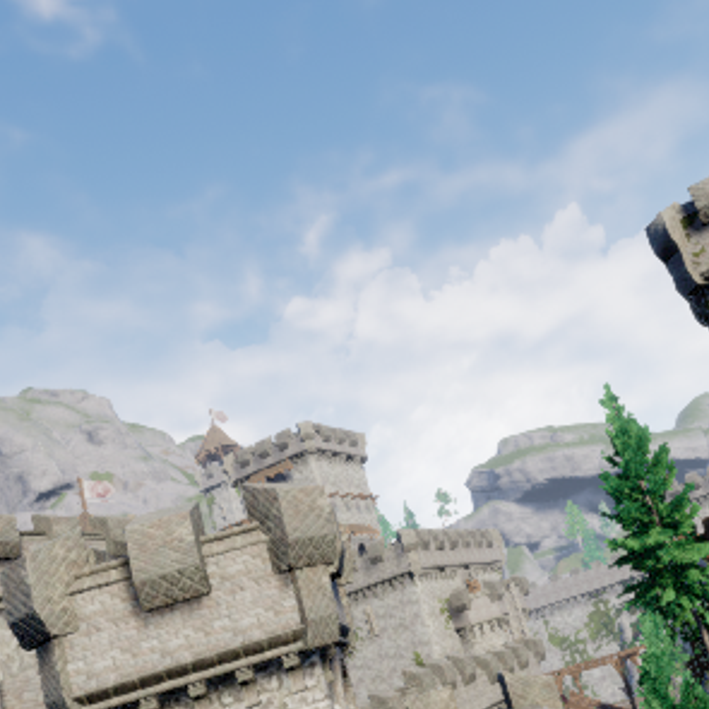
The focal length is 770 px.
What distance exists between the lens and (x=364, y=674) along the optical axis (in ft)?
218

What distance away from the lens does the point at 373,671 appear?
217 ft

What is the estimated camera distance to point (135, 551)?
17.2 meters

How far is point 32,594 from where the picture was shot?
17.0m

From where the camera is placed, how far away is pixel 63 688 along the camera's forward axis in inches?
654

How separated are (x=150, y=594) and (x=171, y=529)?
141 cm

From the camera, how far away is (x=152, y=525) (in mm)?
17366

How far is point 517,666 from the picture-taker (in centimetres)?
5614

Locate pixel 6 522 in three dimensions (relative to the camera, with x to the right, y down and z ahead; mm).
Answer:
(-14104, 7364, 35222)

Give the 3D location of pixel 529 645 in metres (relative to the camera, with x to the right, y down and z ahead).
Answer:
(14.52, 24.26, 59.92)

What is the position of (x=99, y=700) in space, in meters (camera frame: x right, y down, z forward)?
(-5.16, 7.31, 16.66)

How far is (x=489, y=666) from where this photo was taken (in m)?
51.5

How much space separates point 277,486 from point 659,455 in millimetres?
19932

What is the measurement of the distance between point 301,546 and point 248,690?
10.7 ft

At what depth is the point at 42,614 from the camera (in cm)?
1687
